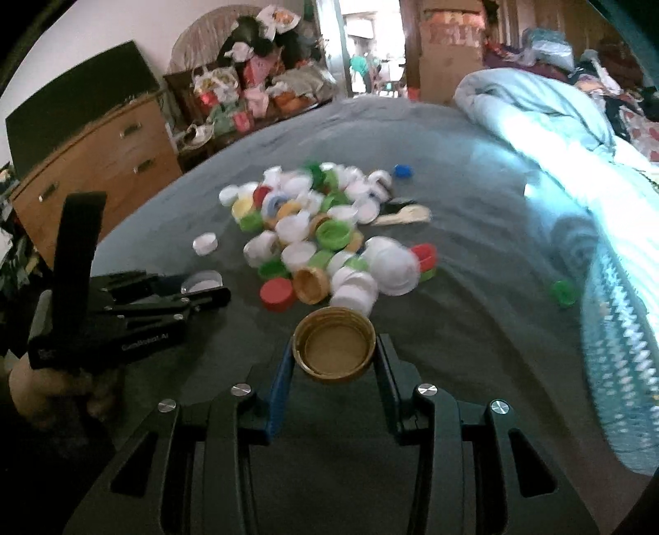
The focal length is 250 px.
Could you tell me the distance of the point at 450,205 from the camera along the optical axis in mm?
287

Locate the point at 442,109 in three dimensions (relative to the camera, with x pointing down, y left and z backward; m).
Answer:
(-0.620, -0.418, -0.725)

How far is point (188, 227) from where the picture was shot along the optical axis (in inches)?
12.22

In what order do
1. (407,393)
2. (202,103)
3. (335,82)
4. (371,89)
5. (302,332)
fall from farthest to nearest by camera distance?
(371,89), (335,82), (202,103), (302,332), (407,393)

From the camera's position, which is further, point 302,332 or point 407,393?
point 302,332

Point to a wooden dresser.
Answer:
[95, 165]

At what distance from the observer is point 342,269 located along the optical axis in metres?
0.19

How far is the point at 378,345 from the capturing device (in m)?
0.11

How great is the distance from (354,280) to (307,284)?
0.125ft

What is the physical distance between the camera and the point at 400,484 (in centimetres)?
10.6

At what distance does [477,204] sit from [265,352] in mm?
307

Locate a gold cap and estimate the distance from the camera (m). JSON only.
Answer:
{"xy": [334, 346], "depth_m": 0.117}

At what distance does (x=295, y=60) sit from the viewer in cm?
127.2

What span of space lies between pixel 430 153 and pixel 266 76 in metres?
1.39

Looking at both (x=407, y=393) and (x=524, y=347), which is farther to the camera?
(x=524, y=347)

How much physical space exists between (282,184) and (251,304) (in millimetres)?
140

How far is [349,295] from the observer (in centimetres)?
17.1

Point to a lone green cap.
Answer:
[563,291]

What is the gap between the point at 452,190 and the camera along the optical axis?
1.027 ft

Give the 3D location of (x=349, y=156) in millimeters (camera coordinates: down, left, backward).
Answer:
(-215, -32, -421)
